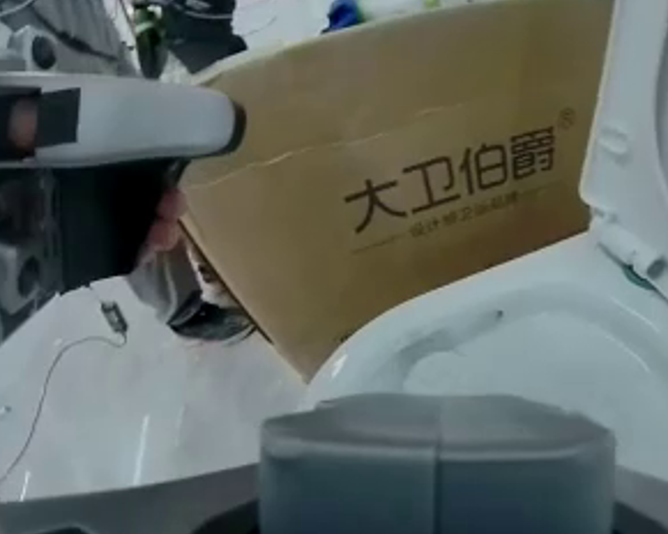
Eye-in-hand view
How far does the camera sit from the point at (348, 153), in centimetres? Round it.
46cm
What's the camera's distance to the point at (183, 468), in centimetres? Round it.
80cm
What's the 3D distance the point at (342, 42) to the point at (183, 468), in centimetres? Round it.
94cm
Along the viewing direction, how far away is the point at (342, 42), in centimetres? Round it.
37cm
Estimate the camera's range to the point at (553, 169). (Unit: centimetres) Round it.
48cm
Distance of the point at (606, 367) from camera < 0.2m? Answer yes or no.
no
